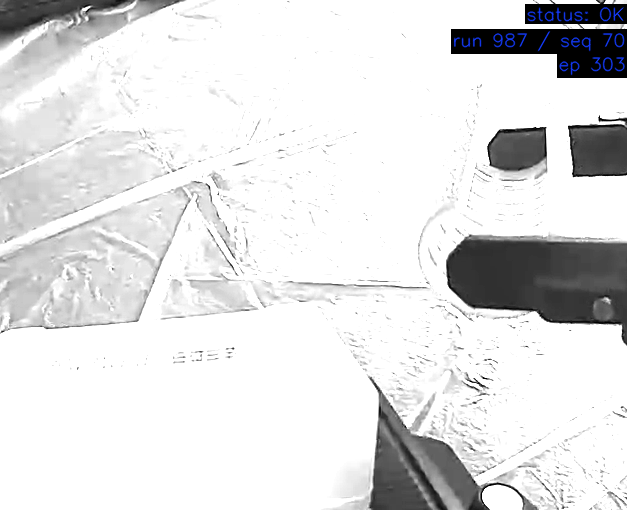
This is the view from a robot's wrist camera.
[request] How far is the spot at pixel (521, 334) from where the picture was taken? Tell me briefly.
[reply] 191 millimeters.
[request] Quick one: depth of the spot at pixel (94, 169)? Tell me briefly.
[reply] Close to 181 millimeters.
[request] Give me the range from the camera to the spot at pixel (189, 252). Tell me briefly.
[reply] I'd say 171 millimeters.
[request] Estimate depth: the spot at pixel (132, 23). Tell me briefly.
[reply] Approximately 240 millimeters.
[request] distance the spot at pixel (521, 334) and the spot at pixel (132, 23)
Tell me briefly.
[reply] roughly 218 millimeters
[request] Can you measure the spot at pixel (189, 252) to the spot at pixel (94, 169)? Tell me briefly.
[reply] Straight line: 48 millimeters.
